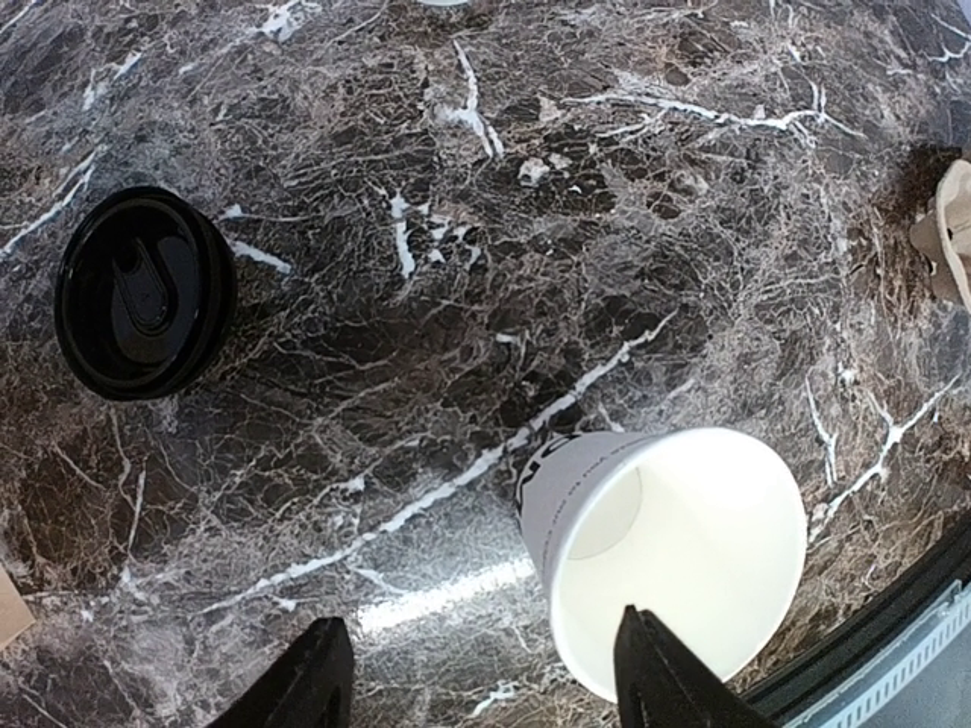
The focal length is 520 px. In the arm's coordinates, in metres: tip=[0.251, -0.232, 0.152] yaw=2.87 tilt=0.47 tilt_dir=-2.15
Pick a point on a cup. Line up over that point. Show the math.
Cup: at (628, 504)
Going straight down, the gripper lands at: (436, 494)
Offset right in the image ≈ 0.093 m
Offset up in the image ≈ -0.011 m
Image right, in the arm's axes = (cos(yaw), sin(yaw)) = (cos(2.87), sin(2.87)) = (-0.963, 0.268)
Image up, in the arm's axes = (-sin(yaw), cos(yaw)) = (-0.268, -0.963)
Move = offset right * image right + offset up * image up = 0.093 * (-0.963, 0.268) + (-0.011) * (-0.268, -0.963) = (-0.087, 0.036) m
New position = tip + move = (0.251, -0.232) + (-0.087, 0.036) = (0.164, -0.196) m
Length of the move = sqrt((-0.087)^2 + 0.036^2) = 0.094 m
Lined up already (within 0.02 m)? 0.094 >= 0.02, so no
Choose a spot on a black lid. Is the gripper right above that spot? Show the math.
Black lid: at (146, 279)
Going straight down, the gripper lands at: (436, 494)
Offset right in the image ≈ -0.129 m
Offset up in the image ≈ 0.098 m
Image right, in the arm's axes = (cos(yaw), sin(yaw)) = (cos(2.87), sin(2.87)) = (-0.963, 0.268)
Image up, in the arm's axes = (-sin(yaw), cos(yaw)) = (-0.268, -0.963)
Move = offset right * image right + offset up * image up = -0.129 * (-0.963, 0.268) + 0.098 * (-0.268, -0.963) = (0.098, -0.129) m
New position = tip + move = (0.251, -0.232) + (0.098, -0.129) = (0.349, -0.361) m
Length of the move = sqrt(0.098^2 + (-0.129)^2) = 0.162 m
Lined up (within 0.02 m)? 0.162 >= 0.02, so no
